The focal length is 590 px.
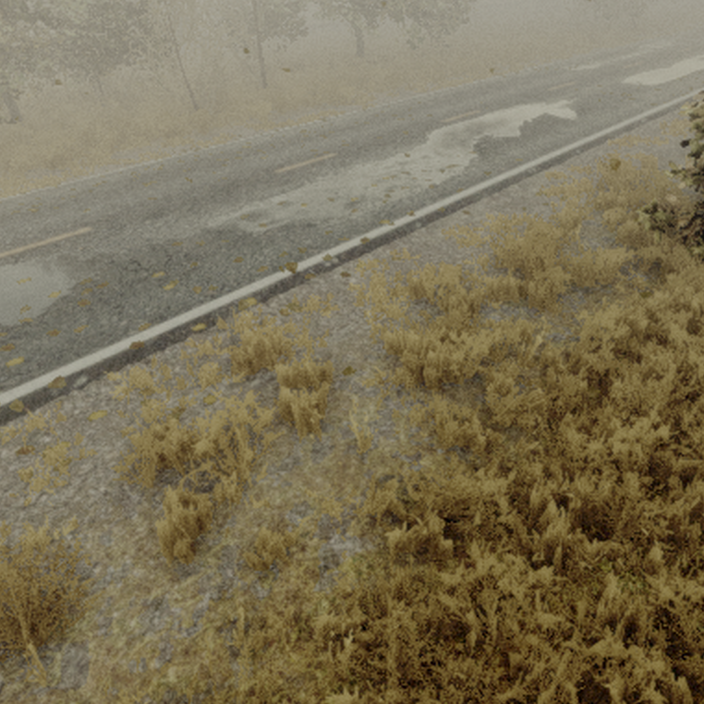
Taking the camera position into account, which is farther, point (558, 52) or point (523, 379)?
point (558, 52)

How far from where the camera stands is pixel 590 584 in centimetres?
407

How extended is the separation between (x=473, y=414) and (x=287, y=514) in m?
1.65

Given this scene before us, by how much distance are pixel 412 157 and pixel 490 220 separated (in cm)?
324

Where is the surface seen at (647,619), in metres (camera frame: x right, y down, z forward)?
(1.76, 1.56, 3.59)

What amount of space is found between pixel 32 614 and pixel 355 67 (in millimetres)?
23579

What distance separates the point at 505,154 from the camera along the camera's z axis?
11273mm

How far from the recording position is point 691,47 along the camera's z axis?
870 inches

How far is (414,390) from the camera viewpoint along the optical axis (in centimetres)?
569

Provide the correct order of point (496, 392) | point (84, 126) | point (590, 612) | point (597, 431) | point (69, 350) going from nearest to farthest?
point (590, 612) → point (597, 431) → point (496, 392) → point (69, 350) → point (84, 126)

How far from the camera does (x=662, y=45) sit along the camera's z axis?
23.5 meters

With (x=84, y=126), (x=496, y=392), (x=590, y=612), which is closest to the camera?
(x=590, y=612)

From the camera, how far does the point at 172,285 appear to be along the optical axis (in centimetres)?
769

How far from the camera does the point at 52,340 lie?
690cm

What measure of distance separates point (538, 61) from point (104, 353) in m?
23.7

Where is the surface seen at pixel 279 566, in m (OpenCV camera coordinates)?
(-0.45, 1.40, 4.38)

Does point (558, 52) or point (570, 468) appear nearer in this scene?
point (570, 468)

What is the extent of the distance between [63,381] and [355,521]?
3.45 meters

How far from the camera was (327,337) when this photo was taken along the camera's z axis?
6668mm

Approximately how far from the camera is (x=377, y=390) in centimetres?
577

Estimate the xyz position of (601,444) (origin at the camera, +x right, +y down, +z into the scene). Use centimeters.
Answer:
(185, 66, 432)

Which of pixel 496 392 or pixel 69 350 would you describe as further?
pixel 69 350
